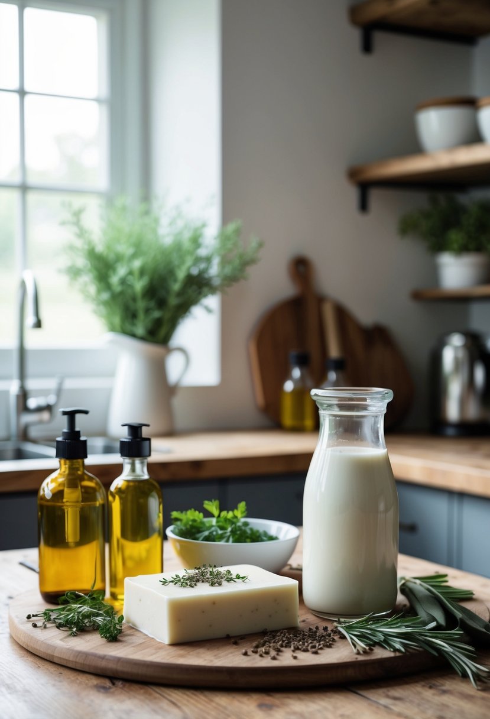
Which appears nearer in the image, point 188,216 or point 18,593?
point 18,593

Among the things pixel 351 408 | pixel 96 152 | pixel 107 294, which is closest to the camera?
pixel 351 408

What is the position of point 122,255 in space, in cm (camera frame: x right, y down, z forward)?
(-33, -28, 242)

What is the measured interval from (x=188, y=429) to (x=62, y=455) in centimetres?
173

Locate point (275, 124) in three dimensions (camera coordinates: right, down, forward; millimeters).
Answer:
(95, -726, 2809)

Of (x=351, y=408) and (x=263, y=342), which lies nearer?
(x=351, y=408)

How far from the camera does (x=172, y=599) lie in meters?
0.87

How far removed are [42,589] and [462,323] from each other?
8.00 ft

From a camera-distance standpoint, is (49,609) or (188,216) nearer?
(49,609)

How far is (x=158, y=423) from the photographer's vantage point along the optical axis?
253cm

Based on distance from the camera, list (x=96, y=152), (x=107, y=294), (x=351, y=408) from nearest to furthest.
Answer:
(x=351, y=408)
(x=107, y=294)
(x=96, y=152)

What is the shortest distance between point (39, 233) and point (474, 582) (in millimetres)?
1933

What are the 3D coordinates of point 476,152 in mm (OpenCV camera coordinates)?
(639, -571, 2514)

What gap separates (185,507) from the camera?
2084 mm

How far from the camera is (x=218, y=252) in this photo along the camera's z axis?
99.2 inches

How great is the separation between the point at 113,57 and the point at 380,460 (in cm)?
229

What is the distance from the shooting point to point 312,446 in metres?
2.33

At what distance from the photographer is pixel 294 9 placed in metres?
2.83

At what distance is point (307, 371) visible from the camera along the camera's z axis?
2711mm

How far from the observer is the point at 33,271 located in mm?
2750

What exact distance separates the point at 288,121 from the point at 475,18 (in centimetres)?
70

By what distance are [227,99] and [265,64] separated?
18cm

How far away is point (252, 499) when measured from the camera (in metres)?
2.20
